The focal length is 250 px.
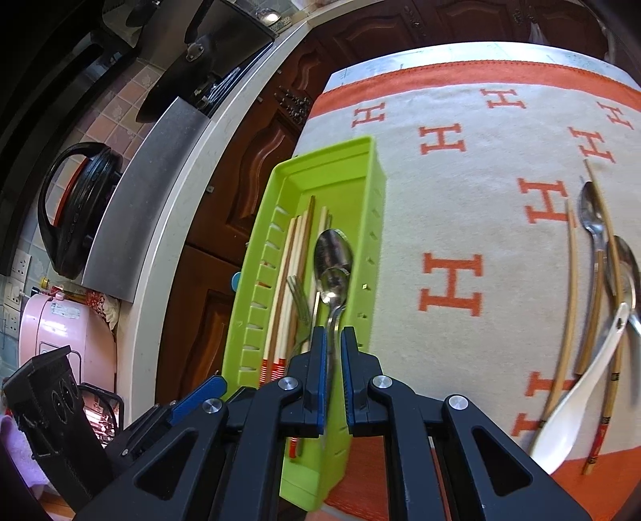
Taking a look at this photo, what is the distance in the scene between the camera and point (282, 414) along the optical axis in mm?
67

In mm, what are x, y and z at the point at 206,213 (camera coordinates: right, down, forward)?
(-194, -95, 338)

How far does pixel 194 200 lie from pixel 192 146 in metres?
0.131

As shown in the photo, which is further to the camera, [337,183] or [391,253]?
[337,183]

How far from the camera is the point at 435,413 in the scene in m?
0.064

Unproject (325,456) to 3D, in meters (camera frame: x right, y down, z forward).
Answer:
(-0.004, 0.118, 0.128)

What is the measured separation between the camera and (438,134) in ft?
0.669

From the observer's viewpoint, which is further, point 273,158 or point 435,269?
point 273,158

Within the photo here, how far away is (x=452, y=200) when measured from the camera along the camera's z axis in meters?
0.179

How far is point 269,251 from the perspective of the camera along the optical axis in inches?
9.28

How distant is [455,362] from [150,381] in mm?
344

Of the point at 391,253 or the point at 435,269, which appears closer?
the point at 435,269

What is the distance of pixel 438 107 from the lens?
0.700 feet

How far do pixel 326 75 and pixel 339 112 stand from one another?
0.497 meters

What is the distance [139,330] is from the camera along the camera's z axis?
232mm

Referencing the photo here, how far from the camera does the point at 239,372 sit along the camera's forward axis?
201mm

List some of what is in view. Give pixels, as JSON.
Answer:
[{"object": "pale chopstick", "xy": [571, 289]}, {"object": "white spoon", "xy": [569, 417]}]

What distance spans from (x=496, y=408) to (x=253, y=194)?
46.4 cm
